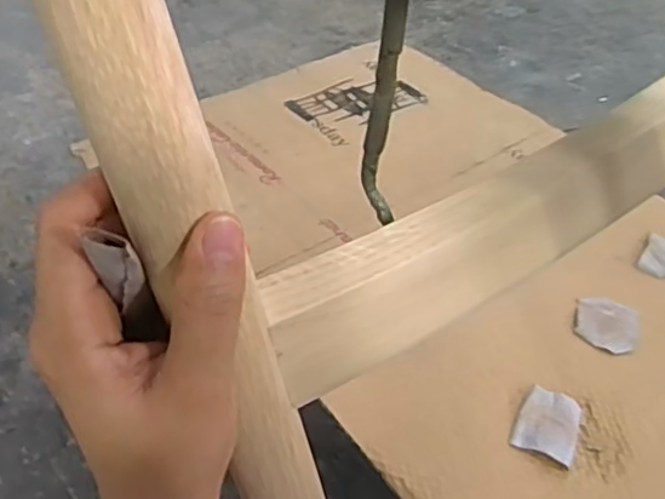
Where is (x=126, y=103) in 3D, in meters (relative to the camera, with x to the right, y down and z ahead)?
(-0.060, -0.043, 0.204)

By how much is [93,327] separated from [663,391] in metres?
1.151

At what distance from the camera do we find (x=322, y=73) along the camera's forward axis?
1942mm

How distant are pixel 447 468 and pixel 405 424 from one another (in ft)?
0.300

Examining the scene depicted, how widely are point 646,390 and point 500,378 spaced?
9.77 inches

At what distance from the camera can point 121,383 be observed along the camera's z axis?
0.803ft

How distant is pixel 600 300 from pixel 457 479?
1.556 ft

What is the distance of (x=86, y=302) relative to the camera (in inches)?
9.55

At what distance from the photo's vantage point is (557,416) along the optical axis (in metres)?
1.108

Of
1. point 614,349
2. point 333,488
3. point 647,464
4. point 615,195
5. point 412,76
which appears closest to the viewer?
point 615,195

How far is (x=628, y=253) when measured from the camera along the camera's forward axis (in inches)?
54.37

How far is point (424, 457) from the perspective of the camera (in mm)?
1055

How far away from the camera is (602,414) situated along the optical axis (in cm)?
112.6

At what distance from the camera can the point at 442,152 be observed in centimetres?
172.1

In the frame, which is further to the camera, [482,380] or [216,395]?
[482,380]

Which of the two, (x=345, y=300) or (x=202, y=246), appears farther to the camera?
(x=345, y=300)

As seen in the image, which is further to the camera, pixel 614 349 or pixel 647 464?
pixel 614 349

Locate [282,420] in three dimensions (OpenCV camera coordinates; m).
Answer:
(-0.021, 0.072, 0.297)

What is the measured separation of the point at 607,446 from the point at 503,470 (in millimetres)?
177

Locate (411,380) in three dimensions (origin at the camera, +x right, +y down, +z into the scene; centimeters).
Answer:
(12.7, 21.2, 113.3)

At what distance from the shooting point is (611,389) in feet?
3.825

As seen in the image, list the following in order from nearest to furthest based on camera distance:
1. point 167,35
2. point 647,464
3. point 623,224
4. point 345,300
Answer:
point 167,35, point 345,300, point 647,464, point 623,224

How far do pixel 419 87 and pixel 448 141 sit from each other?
20.9cm
